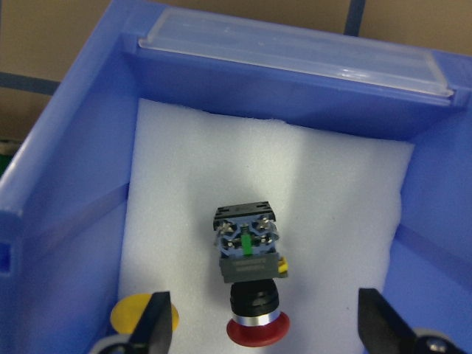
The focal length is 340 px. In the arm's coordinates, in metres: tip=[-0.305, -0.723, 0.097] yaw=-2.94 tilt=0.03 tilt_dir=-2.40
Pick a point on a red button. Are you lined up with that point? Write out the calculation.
Red button: at (250, 283)
Spot straight below the gripper: (258, 280)
Gap right in the image ~ -0.004 m
Gap up in the image ~ -0.003 m
Image right, in the arm's axes = (cos(yaw), sin(yaw)) = (cos(-2.94), sin(-2.94)) = (-0.980, -0.200)
Image up, in the arm's axes = (-sin(yaw), cos(yaw)) = (0.200, -0.980)
Move = gap right * image right + gap up * image up = -0.004 * (-0.980, -0.200) + (-0.003) * (0.200, -0.980) = (0.003, 0.004) m
New position = tip + move = (-0.305, -0.723) + (0.003, 0.004) = (-0.302, -0.719) m
Distance to move = sqrt(0.003**2 + 0.004**2) = 0.005 m
Lined up (within 0.02 m)? 0.005 < 0.02, so yes
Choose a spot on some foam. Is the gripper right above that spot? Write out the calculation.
Foam: at (310, 192)
Spot straight below the gripper: (258, 280)
Gap right in the image ~ 0.035 m
Gap up in the image ~ 0.044 m
Image right, in the arm's axes = (cos(yaw), sin(yaw)) = (cos(-2.94), sin(-2.94)) = (-0.980, -0.200)
Image up, in the arm's axes = (-sin(yaw), cos(yaw)) = (0.200, -0.980)
Move = gap right * image right + gap up * image up = 0.035 * (-0.980, -0.200) + 0.044 * (0.200, -0.980) = (-0.026, -0.050) m
New position = tip + move = (-0.305, -0.723) + (-0.026, -0.050) = (-0.331, -0.773) m
Distance to move = sqrt((-0.026)**2 + (-0.050)**2) = 0.056 m
Lined up (within 0.02 m)? 0.056 >= 0.02, so no
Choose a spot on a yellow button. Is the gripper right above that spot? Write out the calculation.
Yellow button: at (131, 312)
Spot straight below the gripper: (258, 280)
Gap right in the image ~ -0.071 m
Gap up in the image ~ -0.019 m
Image right, in the arm's axes = (cos(yaw), sin(yaw)) = (cos(-2.94), sin(-2.94)) = (-0.980, -0.200)
Image up, in the arm's axes = (-sin(yaw), cos(yaw)) = (0.200, -0.980)
Move = gap right * image right + gap up * image up = -0.071 * (-0.980, -0.200) + (-0.019) * (0.200, -0.980) = (0.066, 0.033) m
New position = tip + move = (-0.305, -0.723) + (0.066, 0.033) = (-0.239, -0.690) m
Distance to move = sqrt(0.066**2 + 0.033**2) = 0.074 m
Lined up (within 0.02 m)? 0.074 >= 0.02, so no
